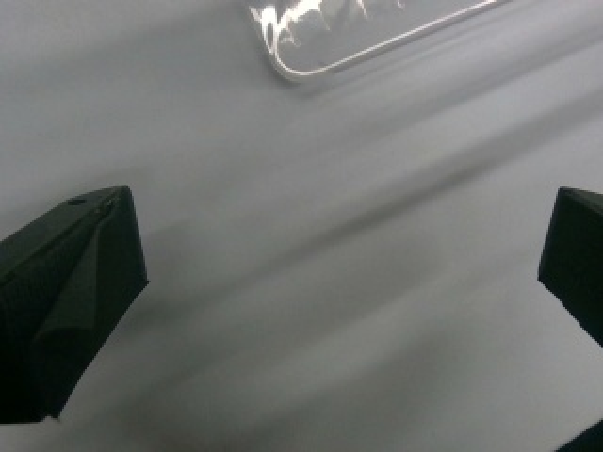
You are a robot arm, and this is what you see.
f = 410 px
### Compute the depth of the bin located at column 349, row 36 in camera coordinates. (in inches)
4.4in

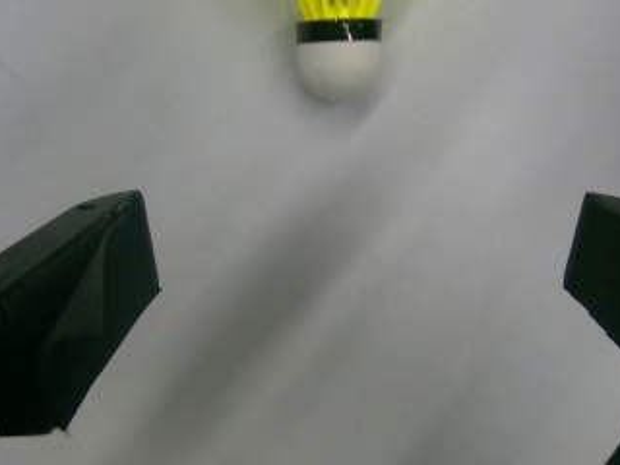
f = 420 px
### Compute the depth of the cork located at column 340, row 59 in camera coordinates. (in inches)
4.8in

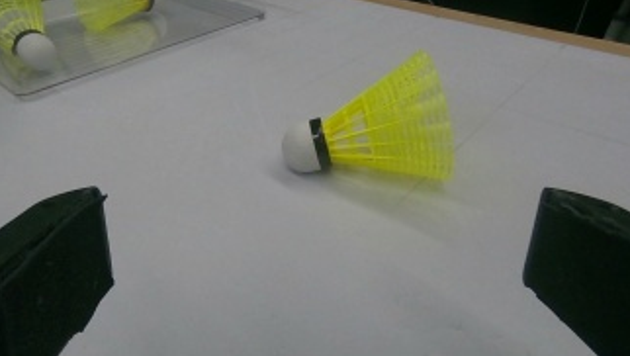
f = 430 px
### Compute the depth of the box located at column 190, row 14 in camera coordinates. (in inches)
14.9in

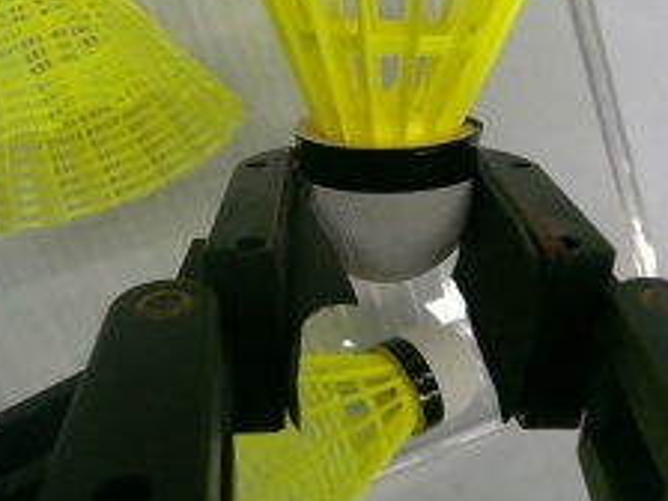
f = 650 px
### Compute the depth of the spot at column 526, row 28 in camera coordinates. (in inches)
7.2in

